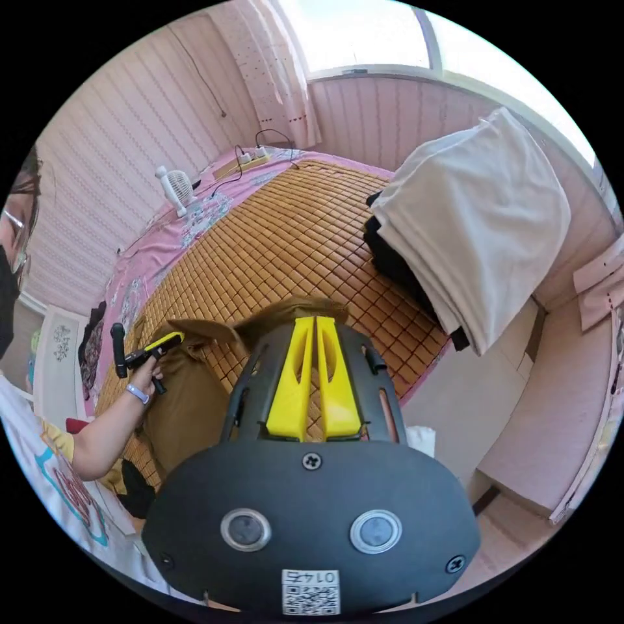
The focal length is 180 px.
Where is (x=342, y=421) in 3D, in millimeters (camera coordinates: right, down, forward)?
(10, 38, 60)

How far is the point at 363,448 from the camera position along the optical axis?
0.152ft

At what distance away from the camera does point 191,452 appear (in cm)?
29.1

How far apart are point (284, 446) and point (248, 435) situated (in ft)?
0.053

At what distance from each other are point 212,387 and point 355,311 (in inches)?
13.42

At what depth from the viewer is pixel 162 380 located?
36.5 cm

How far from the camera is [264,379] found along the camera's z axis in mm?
75

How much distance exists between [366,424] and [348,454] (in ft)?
0.053

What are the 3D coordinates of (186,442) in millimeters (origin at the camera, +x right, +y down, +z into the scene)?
(-293, 288, 298)

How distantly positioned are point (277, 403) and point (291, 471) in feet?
0.094

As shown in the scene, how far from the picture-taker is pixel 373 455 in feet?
0.145

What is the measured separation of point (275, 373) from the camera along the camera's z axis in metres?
0.078

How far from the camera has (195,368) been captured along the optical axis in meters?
0.367

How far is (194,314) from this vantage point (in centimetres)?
42.3

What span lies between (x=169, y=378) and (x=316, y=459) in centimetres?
50.2

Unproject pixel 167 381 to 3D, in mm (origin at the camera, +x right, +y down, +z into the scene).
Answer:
(-377, 163, 363)

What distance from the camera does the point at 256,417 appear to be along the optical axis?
60 mm

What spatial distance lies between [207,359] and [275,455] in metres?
0.401
